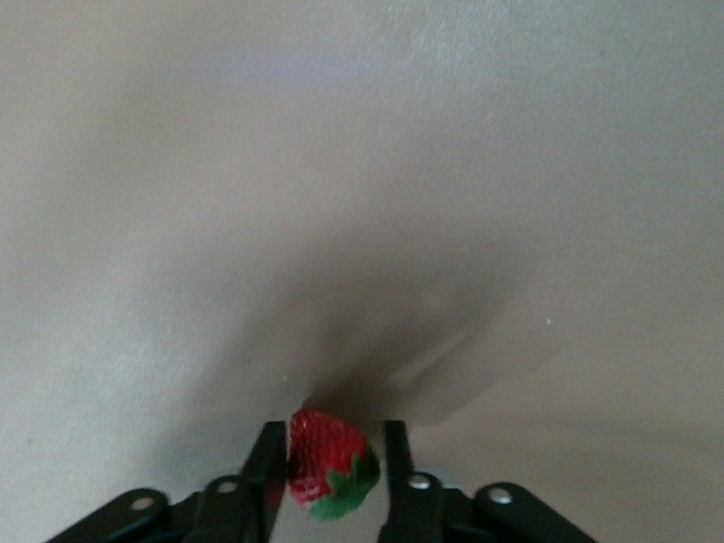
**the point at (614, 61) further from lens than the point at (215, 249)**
Nope

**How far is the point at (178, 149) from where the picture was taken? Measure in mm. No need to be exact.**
The depth of the point at (178, 149) is 148 millimeters.

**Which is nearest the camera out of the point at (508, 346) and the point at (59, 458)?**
When the point at (508, 346) and the point at (59, 458) are compared by distance to the camera, the closer is the point at (508, 346).

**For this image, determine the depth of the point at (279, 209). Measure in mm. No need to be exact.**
The camera sees the point at (279, 209) at a depth of 151 millimeters.

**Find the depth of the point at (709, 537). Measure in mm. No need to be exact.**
From the viewpoint of this photo, the point at (709, 537) is 170 millimeters away.

